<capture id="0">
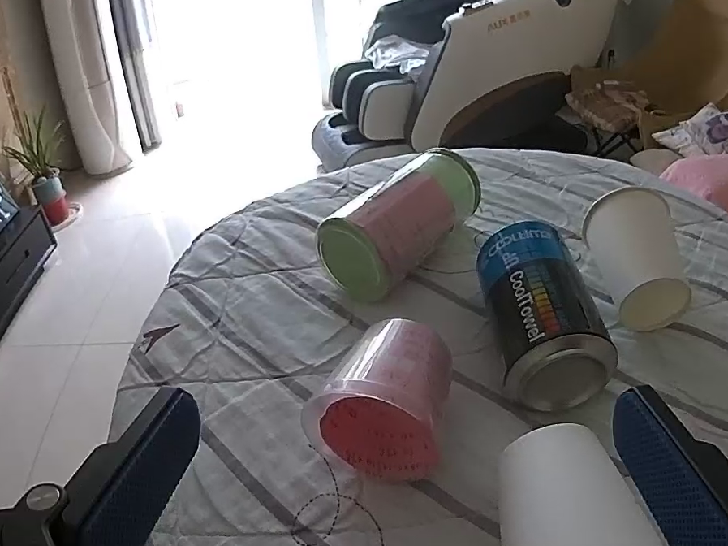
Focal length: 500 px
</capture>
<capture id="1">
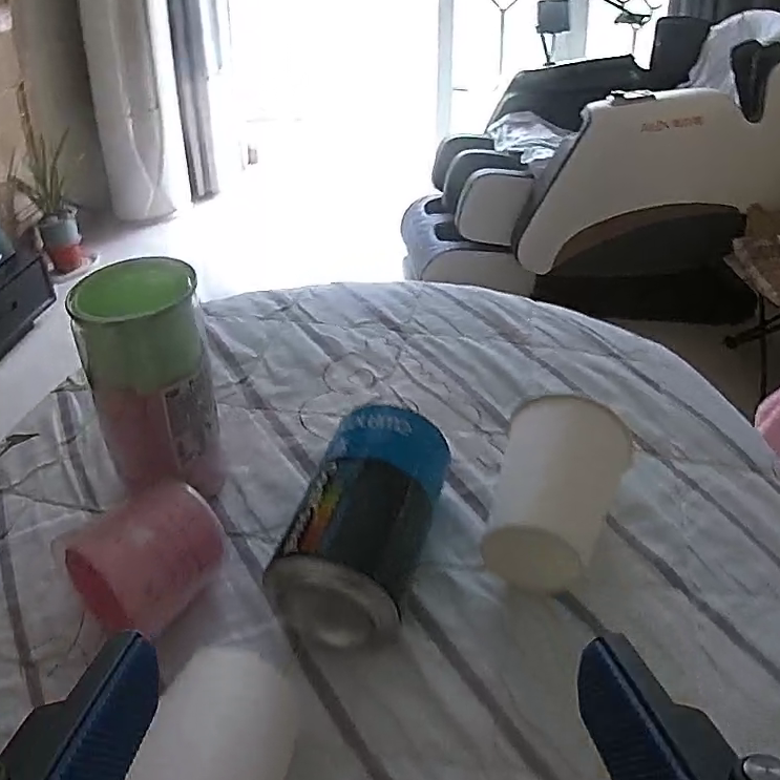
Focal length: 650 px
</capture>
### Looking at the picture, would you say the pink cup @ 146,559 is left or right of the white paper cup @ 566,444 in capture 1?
left

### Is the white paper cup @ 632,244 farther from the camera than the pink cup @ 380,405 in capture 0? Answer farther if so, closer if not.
farther

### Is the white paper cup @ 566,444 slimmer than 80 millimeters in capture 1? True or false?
true

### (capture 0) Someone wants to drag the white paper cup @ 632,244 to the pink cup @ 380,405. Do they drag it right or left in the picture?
left

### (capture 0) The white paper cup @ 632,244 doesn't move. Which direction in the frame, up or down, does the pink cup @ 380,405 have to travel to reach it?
up

